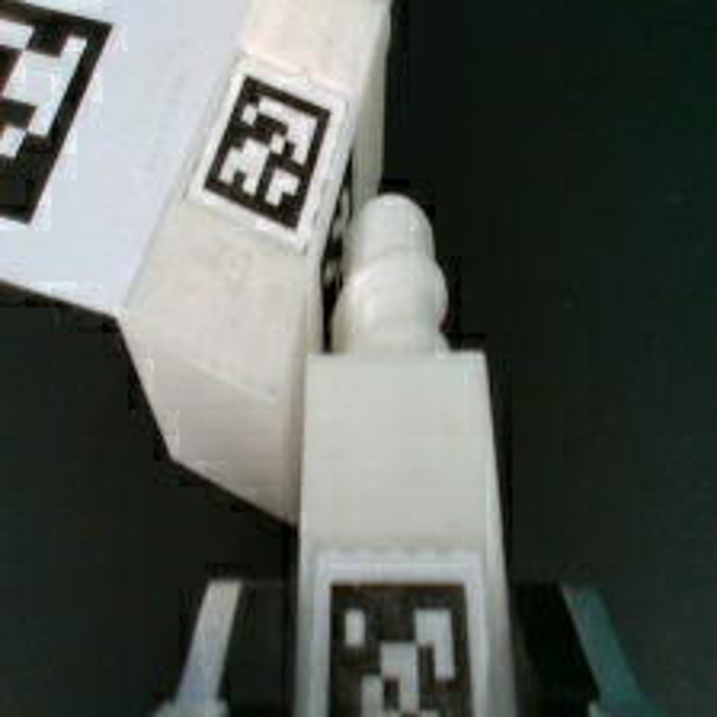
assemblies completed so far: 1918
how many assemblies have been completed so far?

1918 assemblies have been completed so far.

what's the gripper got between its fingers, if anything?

a white tagged piece with a threaded end

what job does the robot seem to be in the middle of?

it looks like it's putting together some white parts, probably by screwing one into another.

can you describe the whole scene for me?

two white plastic parts with black and white square markers sit against a dark, plain background. one is a blocky piece with a rounded, ridged end pointing up the photo, and the other is a bigger angled piece at the upper left. the tips of the gripper's fingers show at the bottom edge.

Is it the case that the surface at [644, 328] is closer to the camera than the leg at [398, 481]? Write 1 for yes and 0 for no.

0

